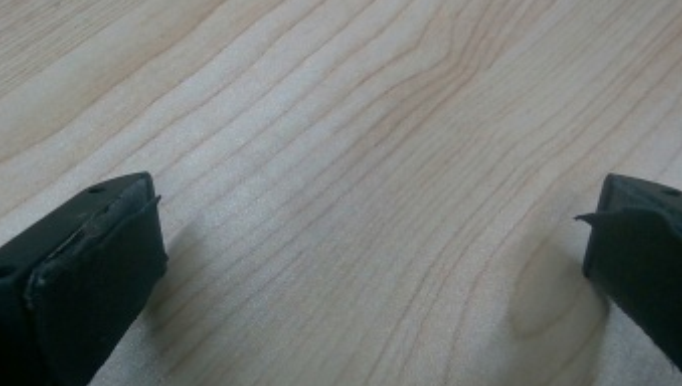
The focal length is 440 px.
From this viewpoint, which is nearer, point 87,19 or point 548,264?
point 548,264

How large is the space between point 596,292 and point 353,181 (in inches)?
2.33

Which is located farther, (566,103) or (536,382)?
(566,103)

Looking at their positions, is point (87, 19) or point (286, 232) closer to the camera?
point (286, 232)

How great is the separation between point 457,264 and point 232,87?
72 millimetres

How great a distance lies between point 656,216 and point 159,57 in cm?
11.8

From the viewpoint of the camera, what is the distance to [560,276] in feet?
0.315

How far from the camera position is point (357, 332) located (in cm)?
9.1

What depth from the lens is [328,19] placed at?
0.124 metres

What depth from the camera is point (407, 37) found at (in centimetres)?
12.1

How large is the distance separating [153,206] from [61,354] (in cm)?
3.1

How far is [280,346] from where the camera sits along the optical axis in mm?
90

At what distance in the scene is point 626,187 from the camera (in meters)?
0.078

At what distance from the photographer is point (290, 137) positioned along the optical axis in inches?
4.28

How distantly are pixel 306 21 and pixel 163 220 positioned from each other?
0.067 m

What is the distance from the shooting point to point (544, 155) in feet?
0.353

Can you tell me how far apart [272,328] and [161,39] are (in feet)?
0.278

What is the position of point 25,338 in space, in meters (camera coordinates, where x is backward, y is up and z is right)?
(-0.054, -0.018, -0.040)

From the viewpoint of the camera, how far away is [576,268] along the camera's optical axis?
9.7 centimetres

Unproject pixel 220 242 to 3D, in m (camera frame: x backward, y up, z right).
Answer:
(-0.099, -0.011, -0.027)

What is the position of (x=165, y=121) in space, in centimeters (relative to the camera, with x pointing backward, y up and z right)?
(-11.1, 1.8, -4.4)
